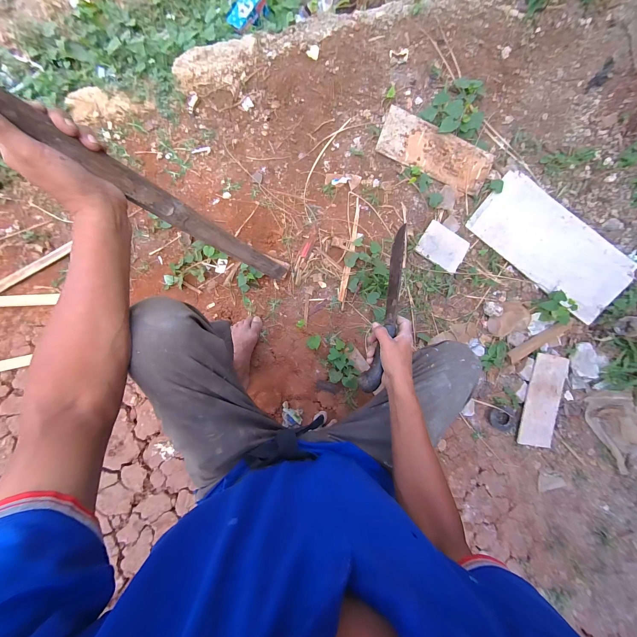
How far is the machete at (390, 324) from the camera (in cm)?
58.9
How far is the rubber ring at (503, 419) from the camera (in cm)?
91.7
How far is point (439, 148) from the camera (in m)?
0.88
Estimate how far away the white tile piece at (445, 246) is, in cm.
91.1
